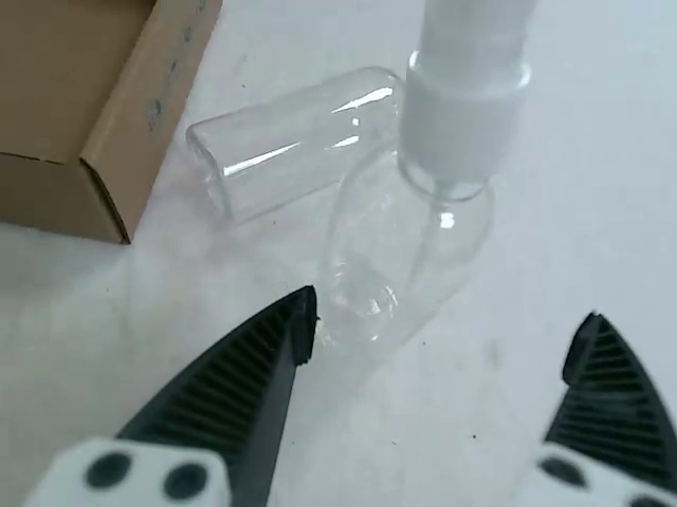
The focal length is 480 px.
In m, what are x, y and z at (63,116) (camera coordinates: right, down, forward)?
(-0.126, -0.061, 0.214)

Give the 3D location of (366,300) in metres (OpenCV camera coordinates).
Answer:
(0.008, 0.020, 0.200)

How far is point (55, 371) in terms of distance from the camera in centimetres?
16.6

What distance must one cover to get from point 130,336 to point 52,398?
31 mm

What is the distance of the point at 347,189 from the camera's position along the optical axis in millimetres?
227

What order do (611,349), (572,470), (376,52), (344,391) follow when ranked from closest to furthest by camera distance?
(572,470) → (611,349) → (344,391) → (376,52)

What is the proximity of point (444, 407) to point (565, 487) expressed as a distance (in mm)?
116

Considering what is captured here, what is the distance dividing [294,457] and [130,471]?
103mm

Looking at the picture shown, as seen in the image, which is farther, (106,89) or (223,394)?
(106,89)

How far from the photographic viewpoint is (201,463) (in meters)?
0.075

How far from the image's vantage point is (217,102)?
23.8 centimetres

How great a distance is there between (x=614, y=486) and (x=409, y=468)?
0.360ft

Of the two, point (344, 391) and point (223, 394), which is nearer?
point (223, 394)

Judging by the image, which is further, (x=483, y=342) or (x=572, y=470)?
(x=483, y=342)

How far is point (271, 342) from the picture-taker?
4.43 inches

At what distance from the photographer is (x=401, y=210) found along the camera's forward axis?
226 millimetres

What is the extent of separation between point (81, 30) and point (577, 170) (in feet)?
0.881

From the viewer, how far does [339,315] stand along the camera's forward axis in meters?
0.195

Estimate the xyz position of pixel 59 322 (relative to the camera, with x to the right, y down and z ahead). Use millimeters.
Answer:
(-104, 25, 174)

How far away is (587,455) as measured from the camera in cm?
7.9

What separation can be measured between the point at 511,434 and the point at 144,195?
17.5 cm

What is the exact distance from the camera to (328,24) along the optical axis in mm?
283

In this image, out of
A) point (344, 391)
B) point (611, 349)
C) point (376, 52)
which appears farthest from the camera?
point (376, 52)
